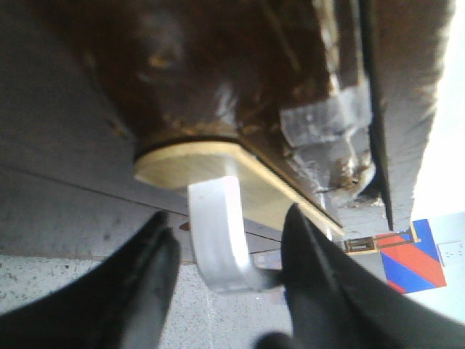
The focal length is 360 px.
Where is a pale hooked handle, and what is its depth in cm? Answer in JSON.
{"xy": [221, 233], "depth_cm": 9.2}
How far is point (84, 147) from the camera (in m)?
0.080
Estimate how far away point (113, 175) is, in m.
0.097
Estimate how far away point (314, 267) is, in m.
0.094
